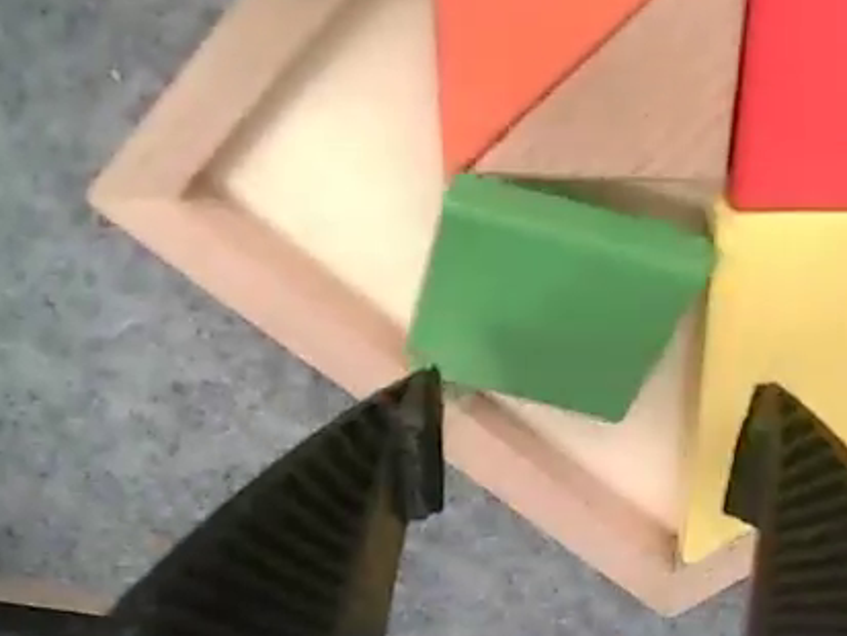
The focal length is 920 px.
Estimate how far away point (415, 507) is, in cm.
11.3
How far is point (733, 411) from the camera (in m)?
0.140
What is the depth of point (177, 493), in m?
0.167
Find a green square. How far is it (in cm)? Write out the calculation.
Pixel: (556, 298)
Edge pixels: (428, 269), (674, 331)
Size in pixels = sqrt((674 - 428)^2 + (331 - 269)^2) = 254 px
True size: about 3.4 cm
Distance = focal length * true size / size in pixels = 920 * 3.4 / 254 = 12.3 cm
